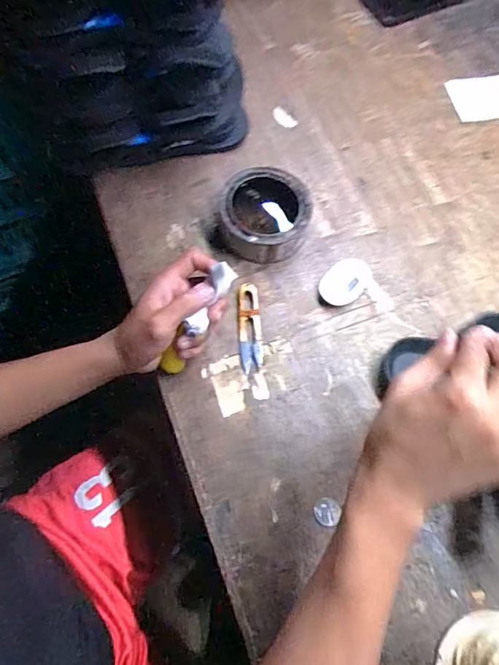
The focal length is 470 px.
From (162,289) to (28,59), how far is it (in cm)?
28.6

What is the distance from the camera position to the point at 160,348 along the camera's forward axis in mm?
444

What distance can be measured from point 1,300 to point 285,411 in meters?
0.570

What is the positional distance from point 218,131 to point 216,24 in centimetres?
11.2

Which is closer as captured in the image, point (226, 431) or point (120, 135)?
point (226, 431)

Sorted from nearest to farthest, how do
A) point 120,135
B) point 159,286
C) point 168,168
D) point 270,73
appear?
point 159,286
point 120,135
point 168,168
point 270,73

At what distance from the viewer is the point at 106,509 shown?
1.869 feet

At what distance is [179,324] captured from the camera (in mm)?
434

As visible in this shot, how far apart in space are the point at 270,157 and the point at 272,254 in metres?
0.154

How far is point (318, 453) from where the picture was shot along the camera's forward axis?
47.4cm

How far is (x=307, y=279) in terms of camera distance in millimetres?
553

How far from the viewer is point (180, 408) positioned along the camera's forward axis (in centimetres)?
47.9

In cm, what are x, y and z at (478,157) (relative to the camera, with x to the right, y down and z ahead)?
(30.9, -23.6, 63.8)

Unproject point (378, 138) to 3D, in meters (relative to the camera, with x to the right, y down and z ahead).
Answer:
(0.174, -0.262, 0.640)

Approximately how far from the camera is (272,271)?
1.812 ft

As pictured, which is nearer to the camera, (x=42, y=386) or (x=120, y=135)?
(x=42, y=386)

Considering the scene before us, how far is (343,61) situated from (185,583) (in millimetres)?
783

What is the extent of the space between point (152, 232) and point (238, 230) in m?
0.112

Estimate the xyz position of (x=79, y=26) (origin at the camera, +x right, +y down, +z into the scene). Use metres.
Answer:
(-0.163, -0.294, 0.455)

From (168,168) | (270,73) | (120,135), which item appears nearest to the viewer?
(120,135)

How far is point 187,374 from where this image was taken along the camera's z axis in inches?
19.55

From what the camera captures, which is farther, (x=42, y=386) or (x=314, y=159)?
(x=314, y=159)

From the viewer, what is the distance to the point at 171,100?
0.509 m
